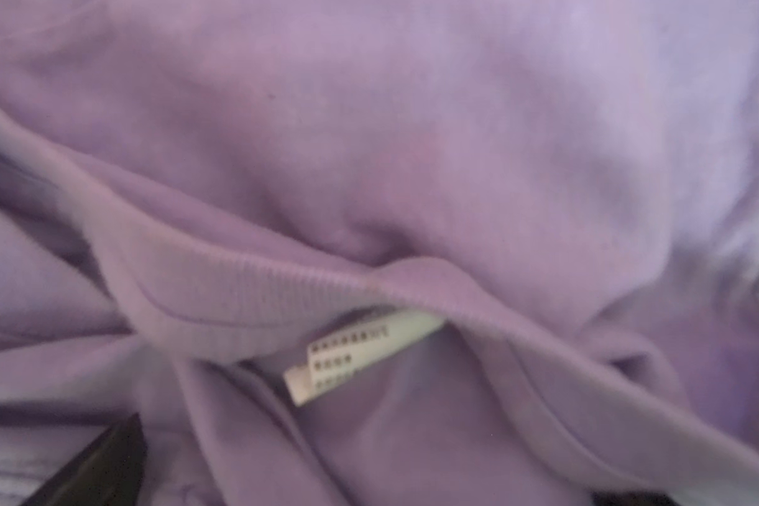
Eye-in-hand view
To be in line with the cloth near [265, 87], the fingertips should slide 1.4 cm left.
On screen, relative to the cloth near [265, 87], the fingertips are lower.
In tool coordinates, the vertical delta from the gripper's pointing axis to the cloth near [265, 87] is 7.0 cm up.
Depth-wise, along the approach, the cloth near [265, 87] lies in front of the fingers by 2.0 cm.
